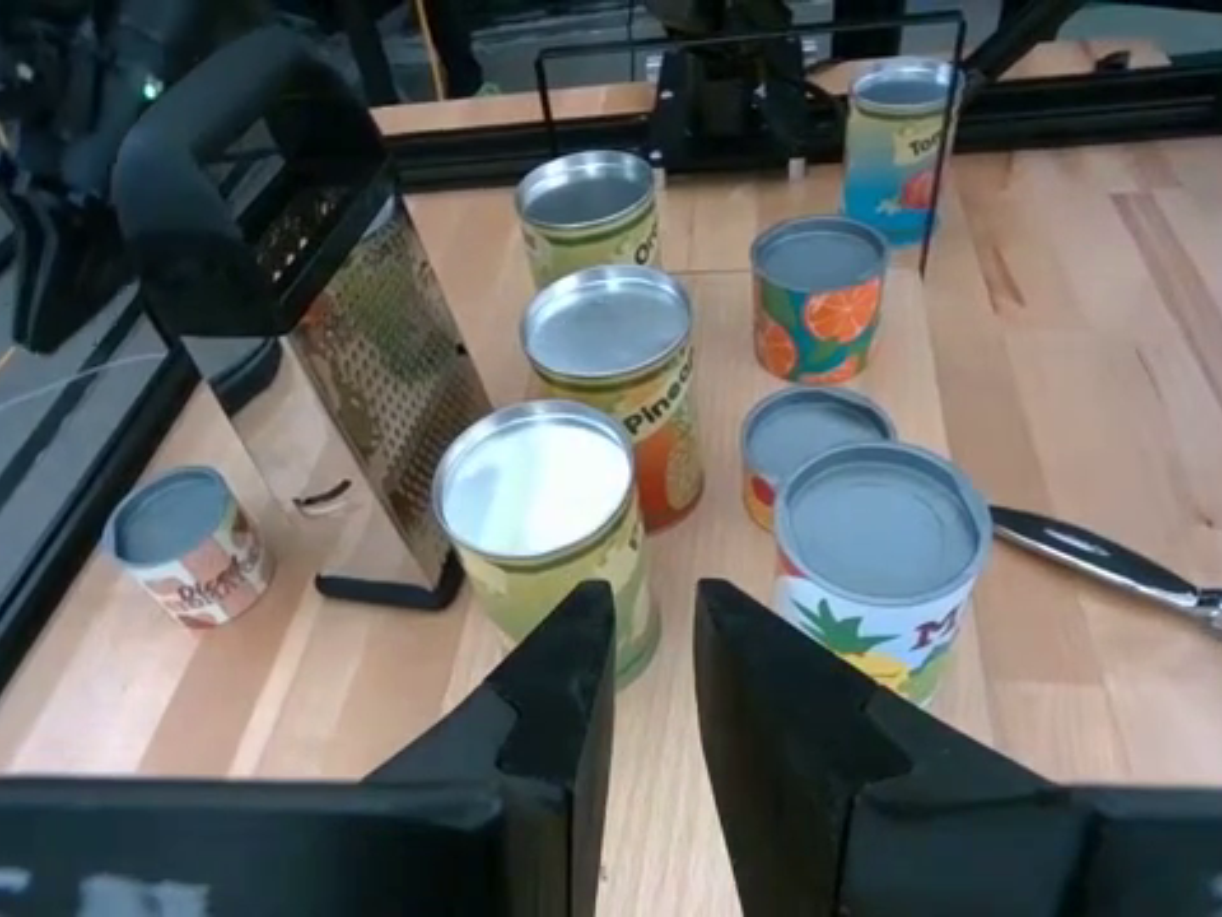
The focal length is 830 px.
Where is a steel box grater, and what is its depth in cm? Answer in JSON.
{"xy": [291, 289], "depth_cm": 29.7}
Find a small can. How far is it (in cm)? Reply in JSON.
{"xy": [607, 319], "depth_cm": 32.1}
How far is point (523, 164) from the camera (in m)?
0.690
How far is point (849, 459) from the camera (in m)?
0.278
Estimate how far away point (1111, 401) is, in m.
0.437
